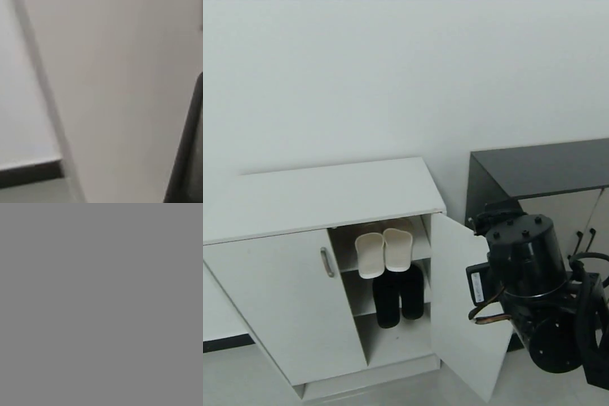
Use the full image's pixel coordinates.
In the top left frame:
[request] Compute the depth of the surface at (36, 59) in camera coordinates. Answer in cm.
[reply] Roughly 48.0 cm
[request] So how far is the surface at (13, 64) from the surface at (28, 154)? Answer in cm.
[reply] Roughly 25.6 cm
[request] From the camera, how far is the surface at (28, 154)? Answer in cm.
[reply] Roughly 97.4 cm
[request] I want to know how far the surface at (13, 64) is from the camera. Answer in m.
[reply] Roughly 0.800 m
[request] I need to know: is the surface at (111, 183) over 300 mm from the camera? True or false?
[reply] True
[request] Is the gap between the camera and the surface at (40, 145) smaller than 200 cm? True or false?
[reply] True
